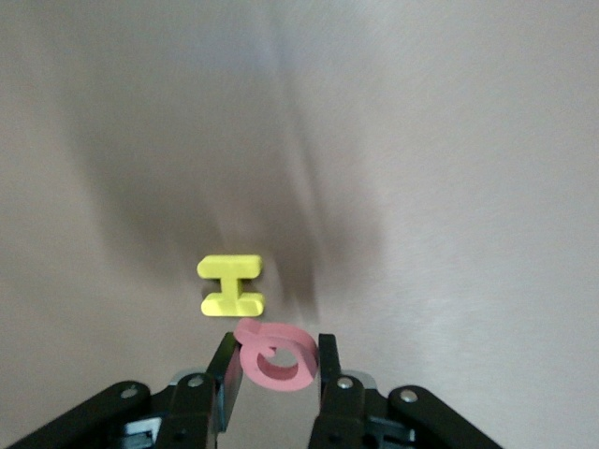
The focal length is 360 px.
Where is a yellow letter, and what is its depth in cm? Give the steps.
Location: (230, 284)
Edge pixels: (230, 254), (230, 316)
Size in the image = 316 − 254 = 62 px
Real size ≈ 3.0 cm
Depth = focal length × real size ÷ size in the image = 360 × 3.0 ÷ 62 = 17.4 cm
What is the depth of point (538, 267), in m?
0.169
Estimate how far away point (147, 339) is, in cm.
19.6
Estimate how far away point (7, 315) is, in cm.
20.1
